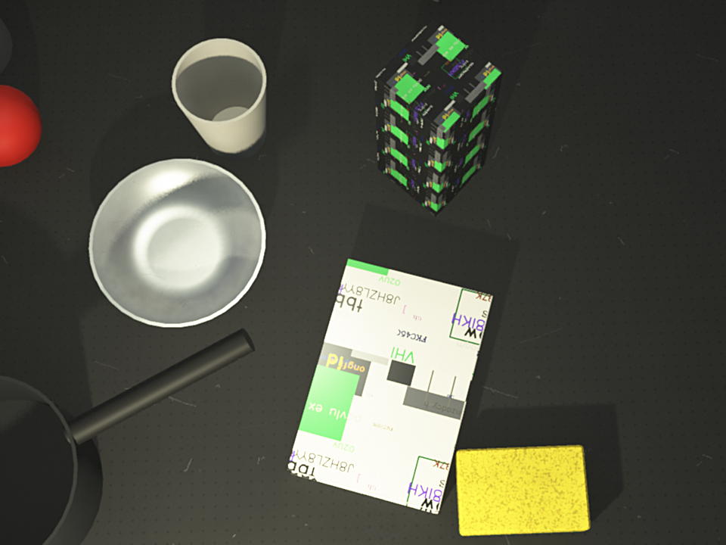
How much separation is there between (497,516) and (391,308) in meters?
0.206

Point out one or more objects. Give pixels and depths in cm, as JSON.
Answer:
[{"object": "box", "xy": [435, 116], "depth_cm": 89.5}, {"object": "bowl", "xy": [177, 243], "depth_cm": 107.6}]

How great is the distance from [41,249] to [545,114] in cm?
50.6

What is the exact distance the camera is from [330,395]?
1.001m

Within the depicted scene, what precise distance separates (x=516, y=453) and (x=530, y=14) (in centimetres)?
44.8

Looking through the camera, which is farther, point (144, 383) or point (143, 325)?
point (143, 325)

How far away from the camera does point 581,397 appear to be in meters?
1.027

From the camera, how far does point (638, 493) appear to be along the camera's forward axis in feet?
3.287

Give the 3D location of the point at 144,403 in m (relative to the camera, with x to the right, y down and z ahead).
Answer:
(-0.181, 0.108, 0.932)

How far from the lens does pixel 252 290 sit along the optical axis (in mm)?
1065

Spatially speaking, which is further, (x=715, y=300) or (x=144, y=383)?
(x=715, y=300)

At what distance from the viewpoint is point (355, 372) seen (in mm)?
1006

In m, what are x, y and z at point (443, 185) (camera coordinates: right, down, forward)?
(0.072, -0.078, 1.011)

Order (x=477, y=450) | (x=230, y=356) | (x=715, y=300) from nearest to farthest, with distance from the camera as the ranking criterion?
(x=230, y=356) < (x=477, y=450) < (x=715, y=300)

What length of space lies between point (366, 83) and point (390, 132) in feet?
0.511

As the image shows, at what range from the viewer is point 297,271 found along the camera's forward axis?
1.069 metres

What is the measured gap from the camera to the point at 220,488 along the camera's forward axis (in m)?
1.013

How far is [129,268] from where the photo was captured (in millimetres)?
1065
